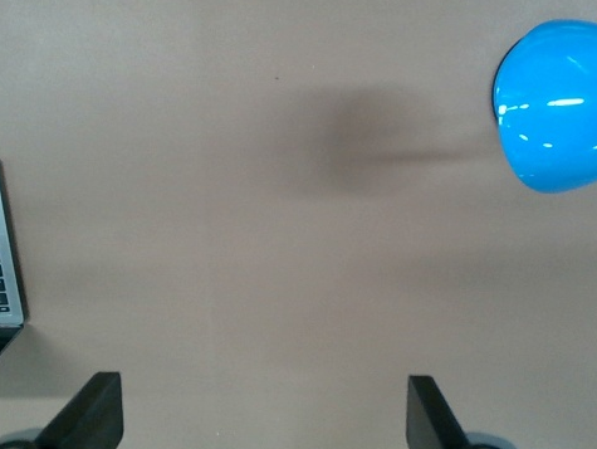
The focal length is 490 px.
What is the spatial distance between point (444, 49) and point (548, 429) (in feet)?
1.697

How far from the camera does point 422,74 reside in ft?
1.757

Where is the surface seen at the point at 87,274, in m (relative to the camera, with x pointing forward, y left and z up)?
(0.598, 0.259, -0.061)

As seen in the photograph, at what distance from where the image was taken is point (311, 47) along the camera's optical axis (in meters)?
0.528

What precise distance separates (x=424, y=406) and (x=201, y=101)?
0.476m

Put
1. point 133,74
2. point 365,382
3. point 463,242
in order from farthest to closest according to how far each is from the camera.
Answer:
point 365,382 → point 463,242 → point 133,74

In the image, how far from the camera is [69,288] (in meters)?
0.604

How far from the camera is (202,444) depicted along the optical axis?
2.178 ft

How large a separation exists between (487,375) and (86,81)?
1.996 ft

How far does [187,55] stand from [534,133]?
0.374m

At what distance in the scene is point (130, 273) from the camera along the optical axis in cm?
59.8

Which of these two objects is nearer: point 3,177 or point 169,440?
point 3,177

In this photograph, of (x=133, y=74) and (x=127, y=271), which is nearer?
(x=133, y=74)

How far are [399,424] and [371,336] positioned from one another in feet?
0.449

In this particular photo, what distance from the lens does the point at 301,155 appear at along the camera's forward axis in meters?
0.559

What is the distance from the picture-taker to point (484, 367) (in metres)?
0.633

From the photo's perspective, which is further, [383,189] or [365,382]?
[365,382]

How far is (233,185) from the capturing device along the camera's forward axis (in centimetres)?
56.9

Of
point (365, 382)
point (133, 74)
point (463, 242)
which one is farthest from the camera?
point (365, 382)

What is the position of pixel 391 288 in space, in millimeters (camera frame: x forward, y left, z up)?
(604, -115, -79)

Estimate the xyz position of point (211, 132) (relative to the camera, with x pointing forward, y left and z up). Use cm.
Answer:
(55.3, 9.9, 10.5)

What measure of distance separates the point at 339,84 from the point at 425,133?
0.113 meters

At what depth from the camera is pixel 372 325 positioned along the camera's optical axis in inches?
24.27
